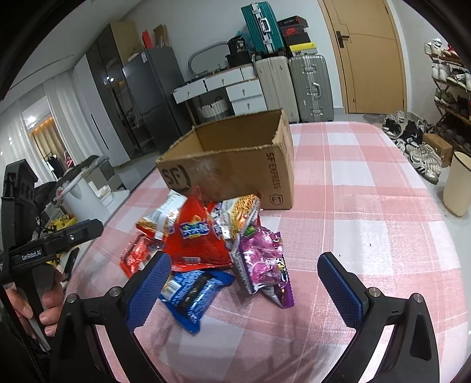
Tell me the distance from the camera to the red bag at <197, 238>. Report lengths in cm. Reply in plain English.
Estimated at 19.2cm.

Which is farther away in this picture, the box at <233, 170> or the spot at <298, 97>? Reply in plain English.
The spot at <298, 97> is the more distant one.

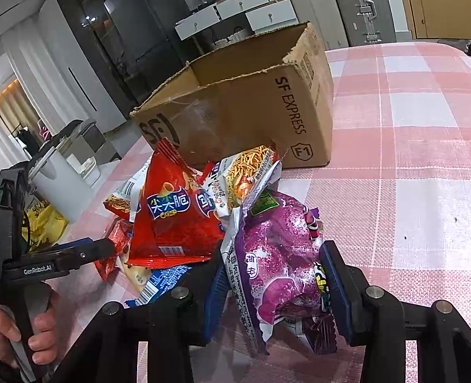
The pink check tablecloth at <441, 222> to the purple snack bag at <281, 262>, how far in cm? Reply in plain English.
Around 13.1cm.

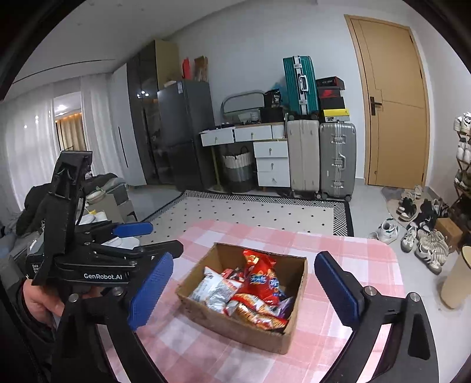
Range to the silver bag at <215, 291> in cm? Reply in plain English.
About 29.9cm from the camera.

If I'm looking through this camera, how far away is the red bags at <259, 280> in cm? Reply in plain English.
About 29.5cm from the camera.

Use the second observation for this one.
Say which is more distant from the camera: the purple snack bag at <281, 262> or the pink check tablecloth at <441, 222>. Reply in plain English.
The pink check tablecloth, it's more distant.

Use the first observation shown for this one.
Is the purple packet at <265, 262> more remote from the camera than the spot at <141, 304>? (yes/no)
Yes.

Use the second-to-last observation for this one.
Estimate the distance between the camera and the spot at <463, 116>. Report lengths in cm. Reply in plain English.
Approximately 17.1cm.

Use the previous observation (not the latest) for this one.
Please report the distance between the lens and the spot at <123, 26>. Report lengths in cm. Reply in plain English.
The spot at <123, 26> sits about 197.9cm away.

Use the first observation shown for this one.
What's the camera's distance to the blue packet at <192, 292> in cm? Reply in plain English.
It's roughly 18.1cm from the lens.

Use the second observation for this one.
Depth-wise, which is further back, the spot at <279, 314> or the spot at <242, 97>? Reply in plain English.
The spot at <242, 97> is more distant.

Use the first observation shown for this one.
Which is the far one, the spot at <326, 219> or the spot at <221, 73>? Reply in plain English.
That's the spot at <221, 73>.

